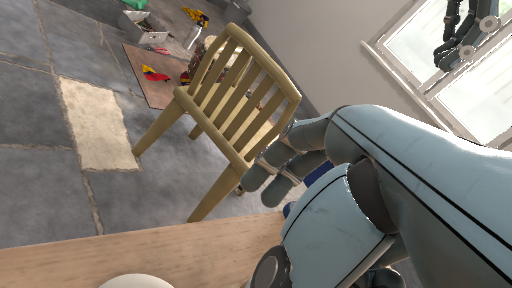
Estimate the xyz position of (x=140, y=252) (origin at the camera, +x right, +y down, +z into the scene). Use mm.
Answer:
(-103, 97, 307)

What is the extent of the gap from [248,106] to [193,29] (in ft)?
5.391

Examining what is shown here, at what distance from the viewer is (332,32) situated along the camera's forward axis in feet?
11.473

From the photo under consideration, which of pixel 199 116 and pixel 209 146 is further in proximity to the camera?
pixel 209 146

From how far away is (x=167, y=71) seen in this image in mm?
2329

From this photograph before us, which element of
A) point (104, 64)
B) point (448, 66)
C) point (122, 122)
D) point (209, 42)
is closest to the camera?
point (448, 66)

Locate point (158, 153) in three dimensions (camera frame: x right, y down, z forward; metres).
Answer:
(-0.496, 0.048, 1.746)

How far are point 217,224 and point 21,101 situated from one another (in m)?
1.417

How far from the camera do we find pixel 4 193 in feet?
3.743

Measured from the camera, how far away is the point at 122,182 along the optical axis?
58.28 inches

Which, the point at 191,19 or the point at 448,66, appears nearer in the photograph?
the point at 448,66

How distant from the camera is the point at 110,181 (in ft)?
4.737

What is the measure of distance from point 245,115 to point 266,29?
304.0 cm

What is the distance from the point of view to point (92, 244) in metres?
0.284

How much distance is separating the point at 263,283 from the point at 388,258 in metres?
0.084

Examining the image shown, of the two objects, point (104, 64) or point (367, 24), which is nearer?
point (104, 64)

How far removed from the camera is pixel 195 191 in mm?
1734

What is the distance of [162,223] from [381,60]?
8.147 feet

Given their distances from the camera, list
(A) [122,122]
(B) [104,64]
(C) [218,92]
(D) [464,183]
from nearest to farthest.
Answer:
(D) [464,183] → (C) [218,92] → (A) [122,122] → (B) [104,64]

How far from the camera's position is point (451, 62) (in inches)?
15.28

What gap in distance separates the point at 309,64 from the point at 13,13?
262.8 centimetres

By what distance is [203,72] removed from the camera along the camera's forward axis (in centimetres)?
137.8

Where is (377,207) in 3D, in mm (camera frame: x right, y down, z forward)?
(35, 18, 100)
